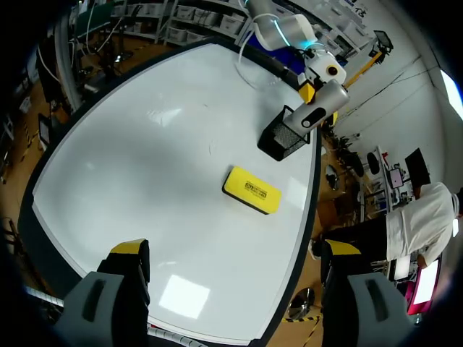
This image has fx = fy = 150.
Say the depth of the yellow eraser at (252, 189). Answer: Looks like 27.4 cm.
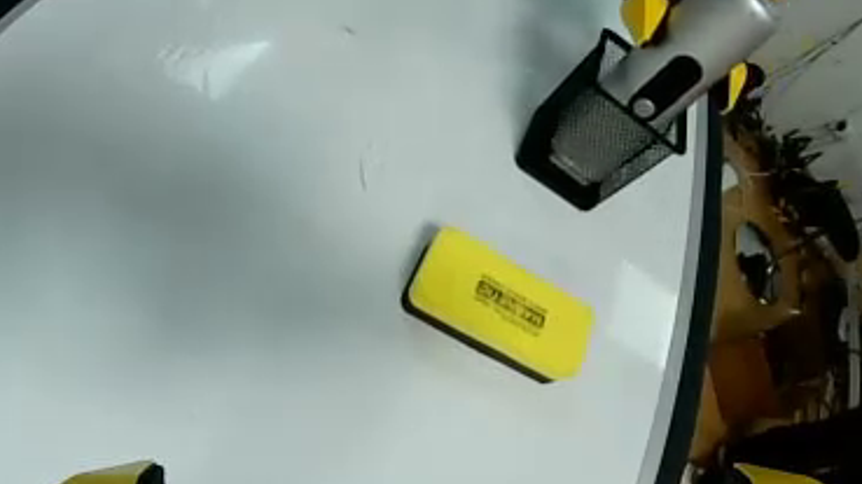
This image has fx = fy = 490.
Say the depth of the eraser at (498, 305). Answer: Looks like 27.3 cm.
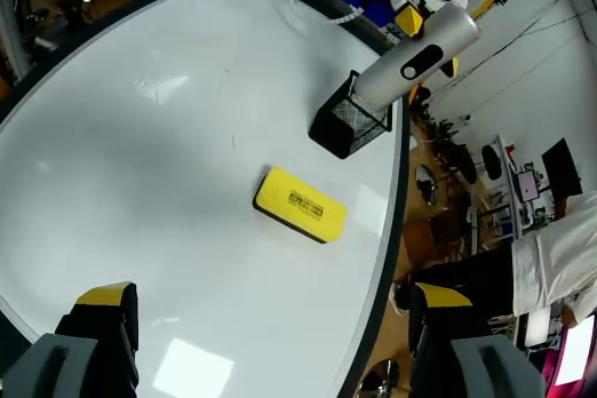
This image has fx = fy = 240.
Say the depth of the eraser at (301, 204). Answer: Looks like 27.4 cm.
